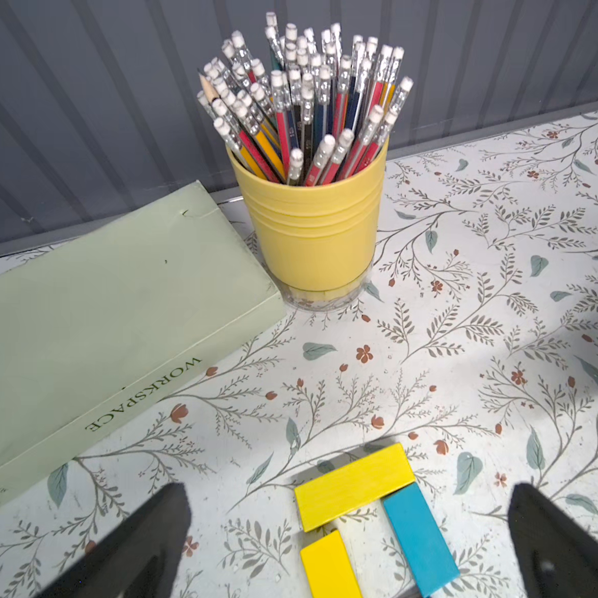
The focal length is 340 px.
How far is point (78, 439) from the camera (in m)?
0.272
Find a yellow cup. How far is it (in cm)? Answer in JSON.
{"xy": [314, 224], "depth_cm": 24.0}
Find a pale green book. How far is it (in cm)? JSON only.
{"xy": [53, 351], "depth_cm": 28.5}
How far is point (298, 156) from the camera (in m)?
0.188
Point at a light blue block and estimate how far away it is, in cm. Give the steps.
Pixel: (434, 568)
Endpoints: (401, 549), (440, 530)
Size in the image = sqrt((440 - 401)**2 + (549 - 530)**2) = 43 px
Physical size ~ 3.0 cm
Distance = focal length * physical size / size in the image = 340 * 3.0 / 43 = 23.7 cm
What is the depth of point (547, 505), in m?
0.082
